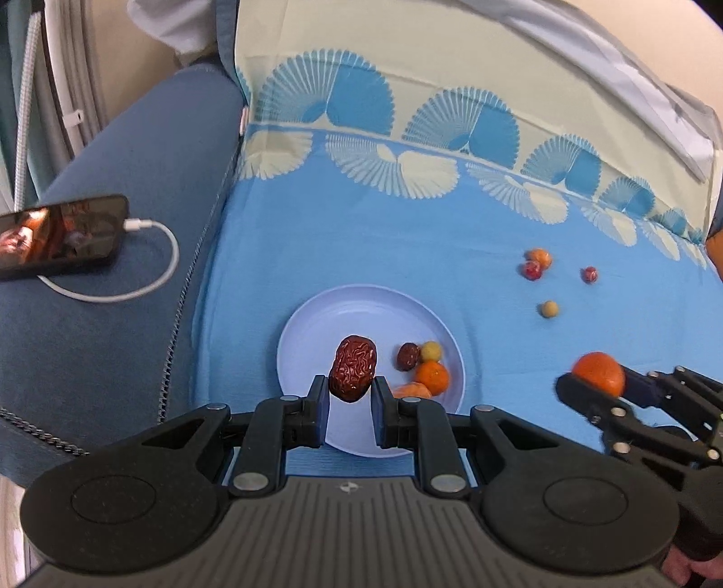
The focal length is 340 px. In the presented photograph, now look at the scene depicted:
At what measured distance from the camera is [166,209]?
0.287m

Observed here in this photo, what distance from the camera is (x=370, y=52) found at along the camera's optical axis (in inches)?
19.35

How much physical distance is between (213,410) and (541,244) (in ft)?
2.054

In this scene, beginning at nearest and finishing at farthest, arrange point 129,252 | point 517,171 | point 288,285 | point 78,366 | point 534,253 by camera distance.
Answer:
1. point 78,366
2. point 129,252
3. point 288,285
4. point 534,253
5. point 517,171

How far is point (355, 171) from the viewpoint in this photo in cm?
58.1

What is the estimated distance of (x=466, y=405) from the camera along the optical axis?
34.6 centimetres

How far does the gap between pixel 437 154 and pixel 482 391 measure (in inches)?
19.72

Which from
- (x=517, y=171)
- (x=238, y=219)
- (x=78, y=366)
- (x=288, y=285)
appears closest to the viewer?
(x=78, y=366)

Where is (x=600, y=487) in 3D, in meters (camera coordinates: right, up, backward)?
(0.051, -0.038, -0.047)

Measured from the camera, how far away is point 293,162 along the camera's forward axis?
1.877 feet

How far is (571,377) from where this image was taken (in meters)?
0.161

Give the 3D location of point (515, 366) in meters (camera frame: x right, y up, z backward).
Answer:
(0.209, -0.081, -0.390)

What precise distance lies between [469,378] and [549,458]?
325mm

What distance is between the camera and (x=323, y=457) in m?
0.291

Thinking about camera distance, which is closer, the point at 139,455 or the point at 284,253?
the point at 139,455

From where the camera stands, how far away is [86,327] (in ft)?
0.594

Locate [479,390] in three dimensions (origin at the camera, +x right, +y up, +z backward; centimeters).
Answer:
(14.7, -10.1, -36.0)

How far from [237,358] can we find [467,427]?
0.933 feet

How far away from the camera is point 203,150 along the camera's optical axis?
0.379m

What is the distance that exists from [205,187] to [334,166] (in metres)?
0.268

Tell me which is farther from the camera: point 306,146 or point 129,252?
point 306,146

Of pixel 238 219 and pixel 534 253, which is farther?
pixel 534 253

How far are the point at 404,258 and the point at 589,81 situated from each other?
0.653m
